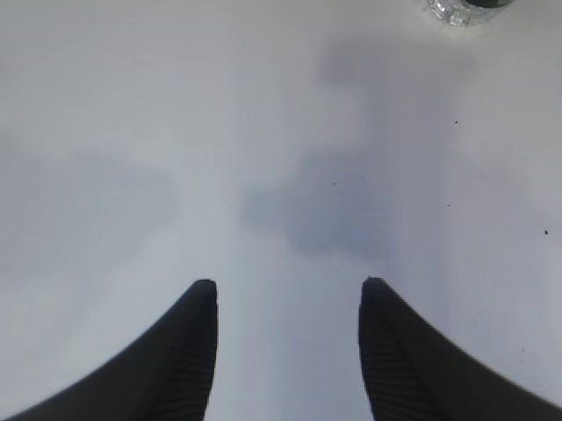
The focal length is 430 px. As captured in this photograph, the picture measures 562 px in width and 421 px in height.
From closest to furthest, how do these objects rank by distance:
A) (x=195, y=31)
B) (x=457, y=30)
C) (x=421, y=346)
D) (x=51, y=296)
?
(x=421, y=346) → (x=51, y=296) → (x=195, y=31) → (x=457, y=30)

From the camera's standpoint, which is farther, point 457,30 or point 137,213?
point 457,30

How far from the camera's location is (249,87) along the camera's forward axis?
27.2 centimetres

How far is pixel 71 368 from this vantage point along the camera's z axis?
23.8 cm

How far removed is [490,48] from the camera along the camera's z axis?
0.299 m

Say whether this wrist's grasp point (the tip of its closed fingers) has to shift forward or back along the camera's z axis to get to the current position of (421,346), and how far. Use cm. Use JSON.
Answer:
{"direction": "back", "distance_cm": 3.7}

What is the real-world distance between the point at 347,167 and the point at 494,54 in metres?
0.133

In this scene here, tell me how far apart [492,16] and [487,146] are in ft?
0.282

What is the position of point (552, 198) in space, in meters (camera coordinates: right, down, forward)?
(0.182, 0.002, 0.293)

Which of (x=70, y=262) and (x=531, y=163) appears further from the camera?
(x=531, y=163)

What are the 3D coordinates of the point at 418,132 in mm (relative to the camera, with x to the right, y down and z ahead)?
(90, -42, 284)

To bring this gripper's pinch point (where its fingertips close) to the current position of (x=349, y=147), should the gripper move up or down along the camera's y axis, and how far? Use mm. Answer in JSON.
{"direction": "up", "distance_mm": 63}

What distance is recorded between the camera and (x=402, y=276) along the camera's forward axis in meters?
0.271

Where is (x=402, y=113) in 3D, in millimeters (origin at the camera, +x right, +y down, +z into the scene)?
(80, -54, 285)

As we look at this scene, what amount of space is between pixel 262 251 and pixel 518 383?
7.16 inches

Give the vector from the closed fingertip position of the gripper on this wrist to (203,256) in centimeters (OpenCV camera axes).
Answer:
(-4.8, 0.4, 13.5)

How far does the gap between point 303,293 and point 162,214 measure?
0.317 ft

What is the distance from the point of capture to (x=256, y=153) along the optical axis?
26.7 cm

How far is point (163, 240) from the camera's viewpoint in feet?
0.831

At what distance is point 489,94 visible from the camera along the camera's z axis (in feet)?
0.968

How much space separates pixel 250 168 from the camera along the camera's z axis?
0.872 feet

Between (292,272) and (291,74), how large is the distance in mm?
125

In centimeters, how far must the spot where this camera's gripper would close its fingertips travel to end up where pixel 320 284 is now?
14.6

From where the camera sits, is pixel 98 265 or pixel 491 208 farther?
pixel 491 208

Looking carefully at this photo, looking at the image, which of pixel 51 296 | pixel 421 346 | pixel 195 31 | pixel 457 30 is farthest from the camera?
pixel 457 30

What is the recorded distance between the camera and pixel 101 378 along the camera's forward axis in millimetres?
73

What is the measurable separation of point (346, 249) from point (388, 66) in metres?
0.125
